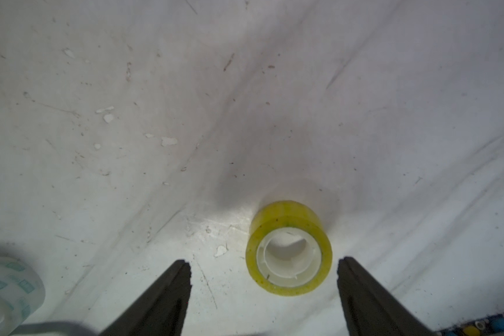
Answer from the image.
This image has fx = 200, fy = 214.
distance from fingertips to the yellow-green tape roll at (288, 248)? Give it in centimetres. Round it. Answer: 3 centimeters.
